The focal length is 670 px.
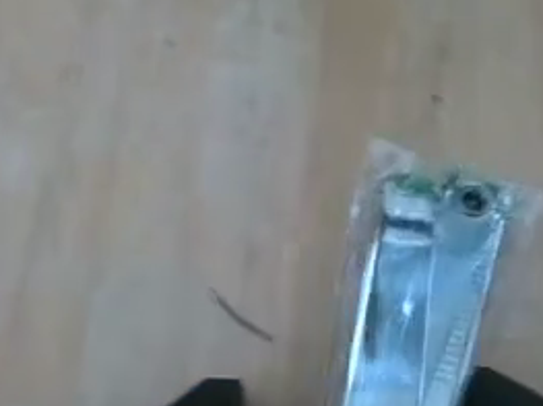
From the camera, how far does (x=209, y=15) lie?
0.117 meters

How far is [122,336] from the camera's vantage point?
0.332 feet

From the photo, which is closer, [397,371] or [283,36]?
[397,371]

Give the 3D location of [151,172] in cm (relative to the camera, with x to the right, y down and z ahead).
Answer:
(-1.9, -0.5, 10.9)

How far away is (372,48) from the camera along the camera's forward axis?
0.116 metres

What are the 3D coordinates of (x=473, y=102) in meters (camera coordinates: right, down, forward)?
(0.034, -0.017, 0.114)

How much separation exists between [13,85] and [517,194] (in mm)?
84

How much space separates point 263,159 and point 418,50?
33 millimetres

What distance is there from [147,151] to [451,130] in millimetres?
50

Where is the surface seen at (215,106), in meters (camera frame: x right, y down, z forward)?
(-0.009, -0.016, 0.112)

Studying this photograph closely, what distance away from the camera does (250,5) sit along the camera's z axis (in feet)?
0.386

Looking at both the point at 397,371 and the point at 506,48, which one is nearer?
the point at 397,371

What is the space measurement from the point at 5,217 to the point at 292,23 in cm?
5.7

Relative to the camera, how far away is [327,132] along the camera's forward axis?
0.111 m

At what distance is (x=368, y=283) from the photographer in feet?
0.325

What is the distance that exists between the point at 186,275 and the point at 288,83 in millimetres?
36

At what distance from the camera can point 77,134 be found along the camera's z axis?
11.0 centimetres

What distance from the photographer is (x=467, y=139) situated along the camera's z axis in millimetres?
112

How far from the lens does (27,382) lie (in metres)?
0.099

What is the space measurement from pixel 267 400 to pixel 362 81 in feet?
0.180
